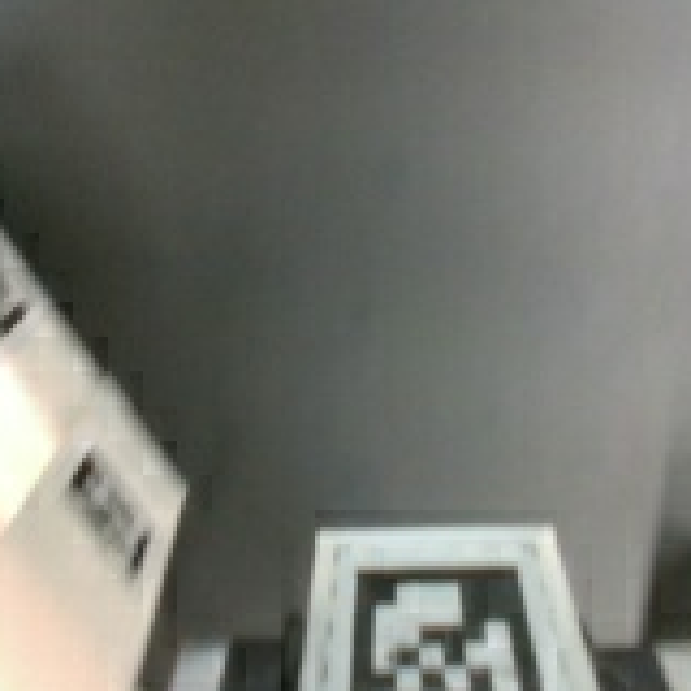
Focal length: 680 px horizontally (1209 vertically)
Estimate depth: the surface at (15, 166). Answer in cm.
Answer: 19.7
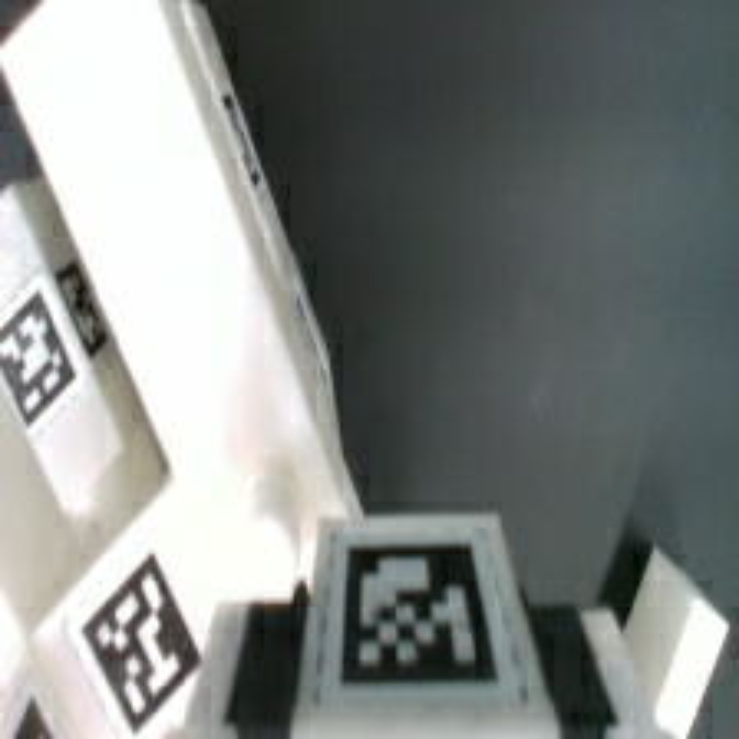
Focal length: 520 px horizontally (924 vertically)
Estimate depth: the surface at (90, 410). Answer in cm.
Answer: 18.2
